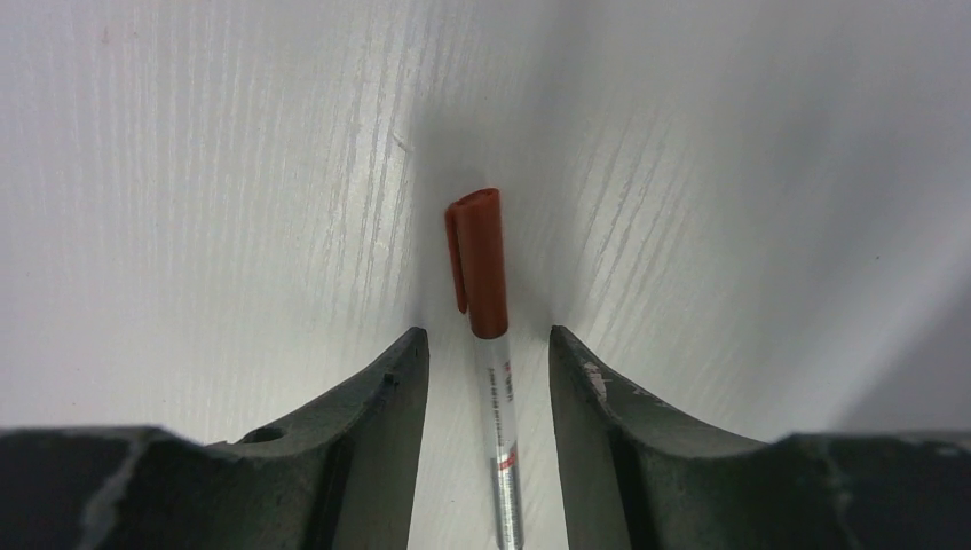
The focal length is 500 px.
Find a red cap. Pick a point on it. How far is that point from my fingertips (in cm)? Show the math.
Where the fingertips would meet: pixel (486, 338), depth ≈ 14.9 cm
Red cap: pixel (473, 220), depth ≈ 12.8 cm
Forward = object depth - fingertip depth = 12.8 - 14.9 = -2.1 cm
Right of the fingertips ≈ -0.3 cm
Down from the fingertips ≈ -3.3 cm
Distance = sqrt(forward^2 + right^2 + down^2) = sqrt((-2.1)^2 + (-0.3)^2 + (-3.3)^2) = 3.9 cm
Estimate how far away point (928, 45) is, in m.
0.115
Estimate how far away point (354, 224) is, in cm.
13.6
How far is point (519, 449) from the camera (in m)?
0.171
